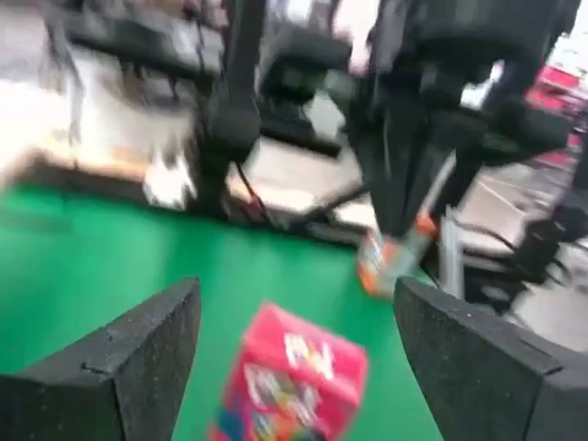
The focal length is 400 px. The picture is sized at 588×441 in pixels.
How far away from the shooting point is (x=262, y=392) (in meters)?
0.23

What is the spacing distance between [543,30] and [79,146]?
0.60 metres

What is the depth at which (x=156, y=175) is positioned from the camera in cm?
58.1

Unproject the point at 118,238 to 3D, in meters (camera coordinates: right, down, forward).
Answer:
(-0.208, 0.021, 0.452)

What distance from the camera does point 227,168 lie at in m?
0.54

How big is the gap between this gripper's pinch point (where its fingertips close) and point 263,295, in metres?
0.35

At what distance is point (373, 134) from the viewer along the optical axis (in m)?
0.24

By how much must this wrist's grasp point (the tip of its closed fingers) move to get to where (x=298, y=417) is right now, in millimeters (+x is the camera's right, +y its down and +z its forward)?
(1, 92, 116)

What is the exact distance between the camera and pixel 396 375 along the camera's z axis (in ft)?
1.38

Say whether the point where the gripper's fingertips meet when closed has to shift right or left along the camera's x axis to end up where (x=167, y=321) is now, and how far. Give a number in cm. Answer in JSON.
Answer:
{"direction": "left", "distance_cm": 2.7}

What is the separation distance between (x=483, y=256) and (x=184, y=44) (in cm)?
76.3

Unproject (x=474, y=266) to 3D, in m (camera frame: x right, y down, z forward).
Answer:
(0.306, 0.078, 0.699)

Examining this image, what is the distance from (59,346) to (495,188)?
5.18 meters

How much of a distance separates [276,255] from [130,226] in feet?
0.63

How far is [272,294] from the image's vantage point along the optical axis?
46.3 centimetres

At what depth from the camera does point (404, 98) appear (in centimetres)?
22.9

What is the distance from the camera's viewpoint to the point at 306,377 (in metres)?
0.21

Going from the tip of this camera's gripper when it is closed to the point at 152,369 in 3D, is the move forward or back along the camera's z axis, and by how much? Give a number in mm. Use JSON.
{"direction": "back", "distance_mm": 39}

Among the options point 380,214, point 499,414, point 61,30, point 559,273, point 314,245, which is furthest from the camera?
point 61,30

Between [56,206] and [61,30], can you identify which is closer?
[56,206]

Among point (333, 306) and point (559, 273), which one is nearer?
point (333, 306)

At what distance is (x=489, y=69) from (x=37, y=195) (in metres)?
0.49

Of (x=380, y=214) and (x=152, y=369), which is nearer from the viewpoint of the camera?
(x=152, y=369)

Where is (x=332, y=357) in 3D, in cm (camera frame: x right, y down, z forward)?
(2.2, 7.8, 22.8)

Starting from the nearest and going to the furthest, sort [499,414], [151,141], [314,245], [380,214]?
[499,414] → [380,214] → [314,245] → [151,141]

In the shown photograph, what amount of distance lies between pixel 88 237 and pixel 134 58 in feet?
1.82

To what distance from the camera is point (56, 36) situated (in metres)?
0.83
